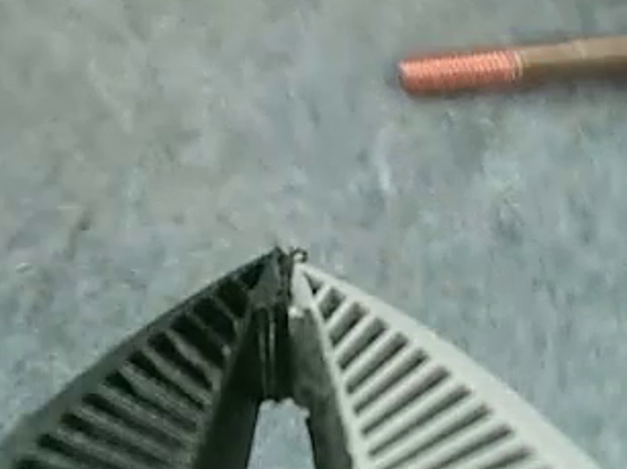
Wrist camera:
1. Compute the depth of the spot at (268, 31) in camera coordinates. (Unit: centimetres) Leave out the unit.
24
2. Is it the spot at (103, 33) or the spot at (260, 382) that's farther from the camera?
spot at (103, 33)
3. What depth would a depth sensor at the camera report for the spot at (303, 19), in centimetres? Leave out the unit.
23
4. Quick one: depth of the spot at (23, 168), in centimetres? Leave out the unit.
27
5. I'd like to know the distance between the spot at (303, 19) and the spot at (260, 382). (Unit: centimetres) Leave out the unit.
13
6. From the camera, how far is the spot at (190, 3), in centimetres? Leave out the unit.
25
